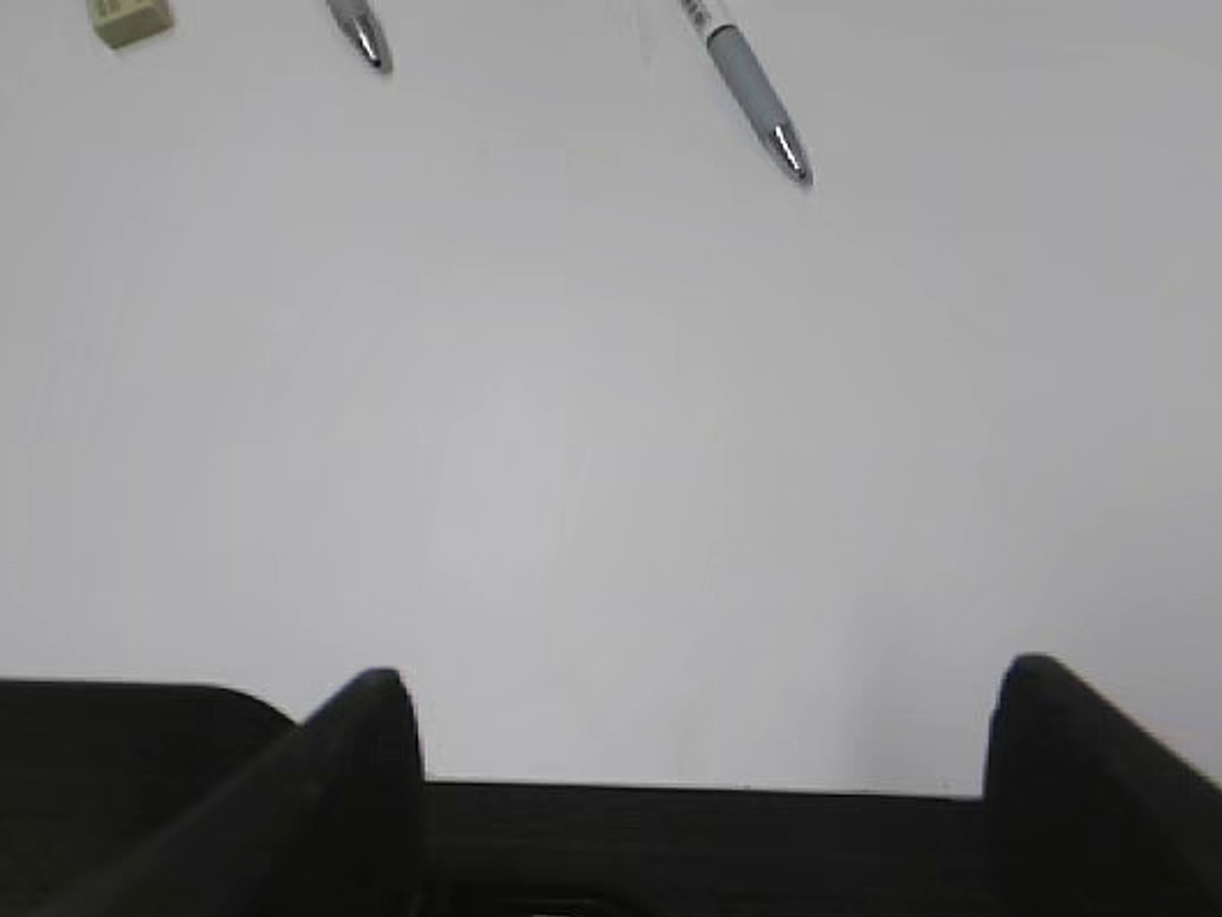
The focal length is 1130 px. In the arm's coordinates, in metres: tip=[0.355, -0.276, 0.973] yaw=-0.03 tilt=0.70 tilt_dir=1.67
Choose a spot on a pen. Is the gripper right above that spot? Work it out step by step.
Pen: pixel (738, 63)
Going straight down, the gripper lands at: (771, 793)
Offset right in the picture: about -0.005 m
Offset up in the picture: about 0.217 m
Picture right, in the arm's axes = (cos(yaw), sin(yaw)) = (cos(-0.03), sin(-0.03)) = (1.000, -0.030)
Picture up, in the arm's axes = (-sin(yaw), cos(yaw)) = (0.030, 1.000)
Move = offset right * picture right + offset up * picture up = -0.005 * (1.000, -0.030) + 0.217 * (0.030, 1.000) = (0.002, 0.217) m
New position = tip + move = (0.355, -0.276) + (0.002, 0.217) = (0.357, -0.059) m
Length of the move = sqrt(0.002^2 + 0.217^2) = 0.217 m
Lined up (within 0.02 m)? 0.217 >= 0.02, so no
